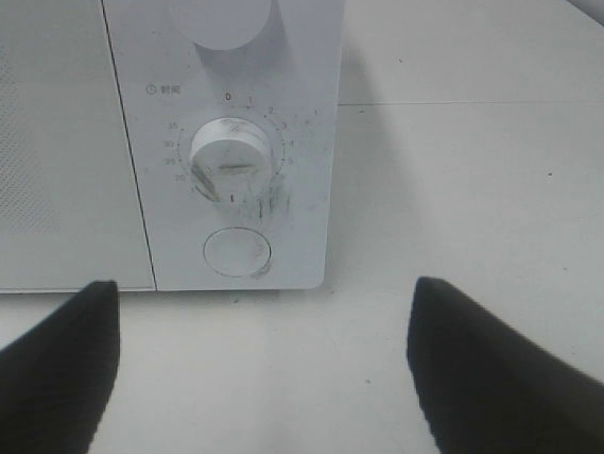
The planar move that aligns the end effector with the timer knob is 11mm to the left and 0mm up.
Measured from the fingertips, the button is 160mm away.
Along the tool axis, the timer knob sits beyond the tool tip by 113mm.
